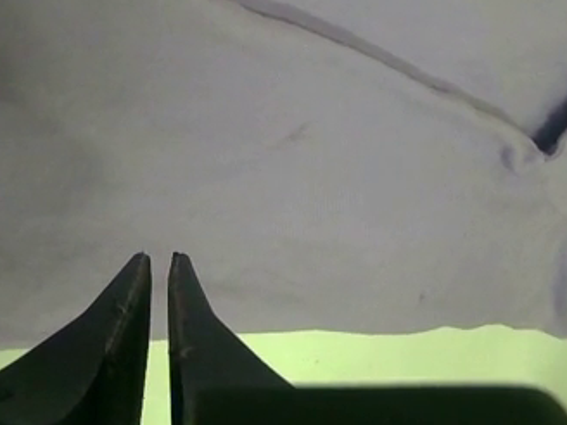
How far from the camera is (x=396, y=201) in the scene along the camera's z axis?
0.959ft

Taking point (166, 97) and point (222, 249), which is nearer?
point (166, 97)

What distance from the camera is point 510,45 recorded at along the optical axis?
28.0 cm

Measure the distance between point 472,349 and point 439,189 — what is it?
0.18 m

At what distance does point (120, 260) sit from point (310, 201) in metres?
0.08

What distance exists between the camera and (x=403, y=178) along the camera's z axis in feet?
0.94

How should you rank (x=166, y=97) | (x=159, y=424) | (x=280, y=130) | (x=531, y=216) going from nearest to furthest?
(x=159, y=424), (x=166, y=97), (x=280, y=130), (x=531, y=216)

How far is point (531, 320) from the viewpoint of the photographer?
493 millimetres

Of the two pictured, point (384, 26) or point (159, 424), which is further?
point (384, 26)

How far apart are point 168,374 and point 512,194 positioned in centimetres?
30.4

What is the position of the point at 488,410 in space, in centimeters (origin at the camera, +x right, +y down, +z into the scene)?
(1.0, 1.0, 3.6)

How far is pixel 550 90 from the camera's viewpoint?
0.32 meters

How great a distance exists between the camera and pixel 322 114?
0.757 ft

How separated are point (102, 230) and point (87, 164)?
2.5 cm

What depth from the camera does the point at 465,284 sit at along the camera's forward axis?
1.272 ft

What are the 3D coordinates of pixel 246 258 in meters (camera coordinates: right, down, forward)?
(-0.014, 0.017, 0.251)

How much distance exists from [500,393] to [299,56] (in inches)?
7.11

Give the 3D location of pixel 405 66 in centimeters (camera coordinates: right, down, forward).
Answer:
(4.2, -5.1, 24.5)

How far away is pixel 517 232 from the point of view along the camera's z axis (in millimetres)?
390

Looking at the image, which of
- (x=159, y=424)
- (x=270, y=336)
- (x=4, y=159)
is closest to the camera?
(x=159, y=424)

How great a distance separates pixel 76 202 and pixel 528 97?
0.693ft

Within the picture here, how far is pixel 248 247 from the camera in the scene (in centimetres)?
24.8

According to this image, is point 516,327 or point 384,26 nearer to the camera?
point 384,26
